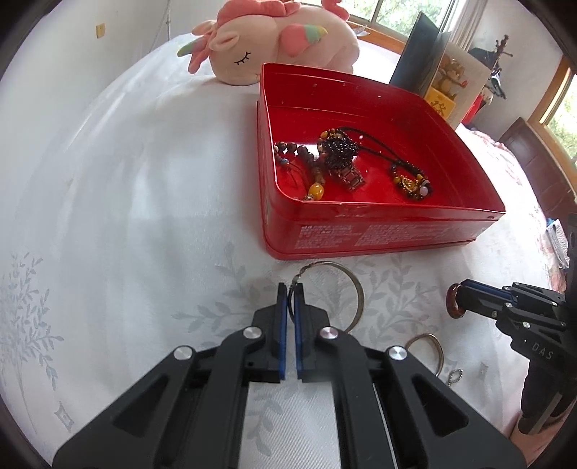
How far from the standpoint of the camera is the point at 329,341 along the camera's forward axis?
0.07 meters

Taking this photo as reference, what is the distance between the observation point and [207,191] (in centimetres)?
18.0

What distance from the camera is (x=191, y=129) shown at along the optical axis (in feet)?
0.72

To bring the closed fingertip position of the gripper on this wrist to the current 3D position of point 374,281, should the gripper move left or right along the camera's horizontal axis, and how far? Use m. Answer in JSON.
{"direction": "right", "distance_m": 0.066}

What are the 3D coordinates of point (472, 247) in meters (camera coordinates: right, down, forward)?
(0.222, 0.013, 0.201)

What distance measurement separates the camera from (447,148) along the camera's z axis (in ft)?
0.74

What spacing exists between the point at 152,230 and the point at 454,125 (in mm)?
571

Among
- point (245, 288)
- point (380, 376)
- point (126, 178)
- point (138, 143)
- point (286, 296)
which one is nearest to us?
point (380, 376)

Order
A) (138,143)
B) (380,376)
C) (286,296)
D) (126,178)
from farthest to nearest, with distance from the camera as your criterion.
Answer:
(138,143) → (126,178) → (286,296) → (380,376)

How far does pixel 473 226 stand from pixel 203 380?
23.4cm

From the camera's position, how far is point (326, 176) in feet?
0.67

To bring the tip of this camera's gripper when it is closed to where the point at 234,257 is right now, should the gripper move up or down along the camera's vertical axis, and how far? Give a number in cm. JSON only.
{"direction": "up", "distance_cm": 2.0}

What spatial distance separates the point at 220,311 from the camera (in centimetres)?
13.5

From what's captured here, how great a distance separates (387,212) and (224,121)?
0.22 metres

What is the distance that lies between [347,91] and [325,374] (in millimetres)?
318

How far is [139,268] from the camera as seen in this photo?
0.453 feet

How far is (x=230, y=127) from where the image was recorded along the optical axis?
0.751 feet

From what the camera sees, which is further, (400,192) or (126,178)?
(400,192)

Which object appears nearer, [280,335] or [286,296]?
[280,335]

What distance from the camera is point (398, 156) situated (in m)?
0.23

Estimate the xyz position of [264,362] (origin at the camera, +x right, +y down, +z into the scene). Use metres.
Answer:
(-0.009, 0.043, 0.067)

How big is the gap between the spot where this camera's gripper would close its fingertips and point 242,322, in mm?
37

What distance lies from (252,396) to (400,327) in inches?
4.64

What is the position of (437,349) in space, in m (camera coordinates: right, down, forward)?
(0.125, 0.095, 0.139)

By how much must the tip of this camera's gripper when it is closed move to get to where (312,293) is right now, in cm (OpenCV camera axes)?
(1.6, 0.5, 2.1)

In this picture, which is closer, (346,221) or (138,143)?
(346,221)

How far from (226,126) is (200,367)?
0.797ft
